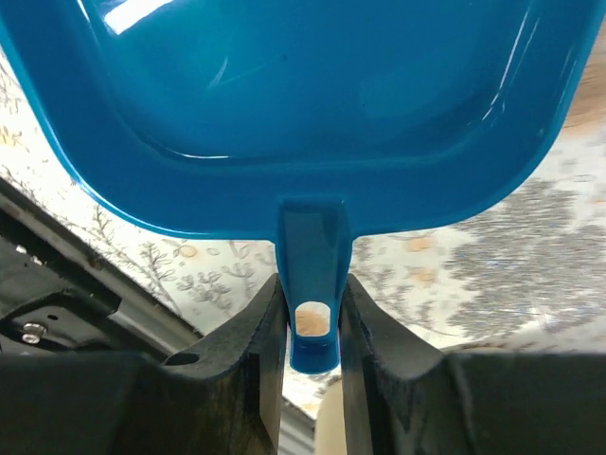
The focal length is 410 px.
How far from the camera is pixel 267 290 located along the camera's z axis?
0.400 ft

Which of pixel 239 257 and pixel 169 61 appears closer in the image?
pixel 169 61

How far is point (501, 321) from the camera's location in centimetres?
27.1

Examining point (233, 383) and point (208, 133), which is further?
point (208, 133)

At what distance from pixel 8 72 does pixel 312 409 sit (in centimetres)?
34.0

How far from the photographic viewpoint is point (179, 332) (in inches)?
12.10

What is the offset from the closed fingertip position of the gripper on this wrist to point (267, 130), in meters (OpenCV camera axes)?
(-0.018, -0.059, 0.015)

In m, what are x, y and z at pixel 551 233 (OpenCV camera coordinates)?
(0.131, 0.003, 0.211)

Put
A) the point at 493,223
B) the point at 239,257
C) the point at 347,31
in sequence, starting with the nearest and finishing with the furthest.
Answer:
the point at 347,31, the point at 493,223, the point at 239,257

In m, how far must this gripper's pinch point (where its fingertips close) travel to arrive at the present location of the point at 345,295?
0.028

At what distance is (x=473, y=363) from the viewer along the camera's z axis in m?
0.034

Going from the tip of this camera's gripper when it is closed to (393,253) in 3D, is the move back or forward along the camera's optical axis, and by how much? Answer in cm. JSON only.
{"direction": "forward", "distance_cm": 7.5}

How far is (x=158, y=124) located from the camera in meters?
0.163

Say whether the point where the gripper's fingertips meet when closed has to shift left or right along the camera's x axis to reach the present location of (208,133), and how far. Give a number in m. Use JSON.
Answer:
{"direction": "left", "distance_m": 0.041}

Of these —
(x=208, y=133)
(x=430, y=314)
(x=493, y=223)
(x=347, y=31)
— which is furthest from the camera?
(x=430, y=314)

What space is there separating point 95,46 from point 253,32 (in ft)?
0.184

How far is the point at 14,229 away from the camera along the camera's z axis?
8.74 inches

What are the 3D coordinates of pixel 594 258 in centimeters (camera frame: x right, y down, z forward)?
(16.5, 1.7, 22.4)

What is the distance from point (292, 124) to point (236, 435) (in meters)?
0.122

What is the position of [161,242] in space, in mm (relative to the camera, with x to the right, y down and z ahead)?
(-75, 8, 221)

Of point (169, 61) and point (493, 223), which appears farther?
point (493, 223)

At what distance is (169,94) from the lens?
0.157 meters

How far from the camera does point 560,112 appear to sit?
0.411 feet

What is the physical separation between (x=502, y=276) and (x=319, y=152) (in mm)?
144

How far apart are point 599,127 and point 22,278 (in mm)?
306

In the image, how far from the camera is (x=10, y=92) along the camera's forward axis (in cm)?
16.2

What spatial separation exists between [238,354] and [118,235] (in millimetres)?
166
